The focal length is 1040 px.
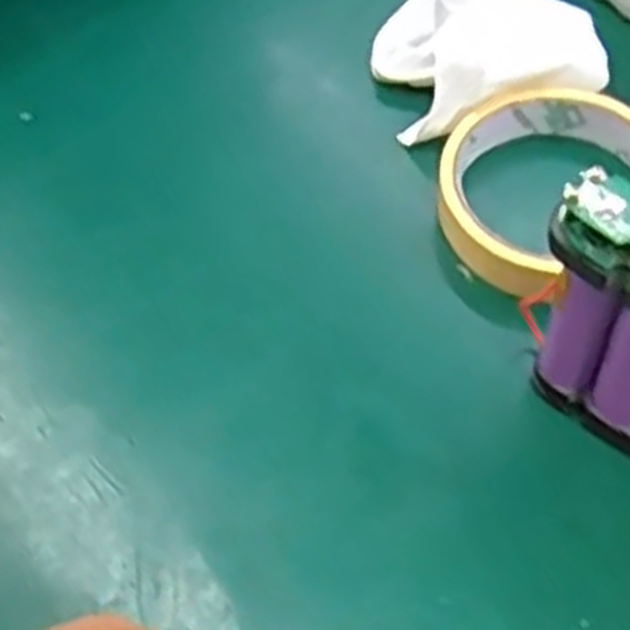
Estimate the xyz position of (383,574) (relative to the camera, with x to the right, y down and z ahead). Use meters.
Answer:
(0.022, 0.082, 0.324)

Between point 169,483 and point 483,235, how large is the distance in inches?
5.65

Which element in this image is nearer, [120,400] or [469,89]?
[120,400]

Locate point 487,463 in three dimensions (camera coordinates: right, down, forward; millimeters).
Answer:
(58, 50, 349)

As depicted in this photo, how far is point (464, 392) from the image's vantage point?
367 mm

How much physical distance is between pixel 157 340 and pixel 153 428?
37 mm

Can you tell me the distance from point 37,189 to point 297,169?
0.101 m

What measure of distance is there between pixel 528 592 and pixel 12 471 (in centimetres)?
17.6

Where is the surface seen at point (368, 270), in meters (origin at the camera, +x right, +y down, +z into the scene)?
(0.021, -0.016, 0.400)

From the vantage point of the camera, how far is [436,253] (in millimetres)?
402

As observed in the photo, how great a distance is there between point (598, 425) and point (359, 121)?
16.6 cm

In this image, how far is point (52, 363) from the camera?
37.5 cm

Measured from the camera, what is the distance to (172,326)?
0.389 meters

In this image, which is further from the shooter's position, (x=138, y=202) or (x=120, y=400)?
(x=138, y=202)

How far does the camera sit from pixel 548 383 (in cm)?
35.0

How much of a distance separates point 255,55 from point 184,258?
0.340ft

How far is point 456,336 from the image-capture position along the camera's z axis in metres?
0.382

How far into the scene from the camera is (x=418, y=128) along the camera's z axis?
0.422m

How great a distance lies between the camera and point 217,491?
0.345 metres

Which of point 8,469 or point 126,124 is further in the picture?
point 126,124

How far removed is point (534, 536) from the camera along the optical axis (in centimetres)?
33.1

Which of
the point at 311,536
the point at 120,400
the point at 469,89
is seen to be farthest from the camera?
the point at 469,89

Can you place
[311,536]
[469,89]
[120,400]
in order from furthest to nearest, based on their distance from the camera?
[469,89]
[120,400]
[311,536]
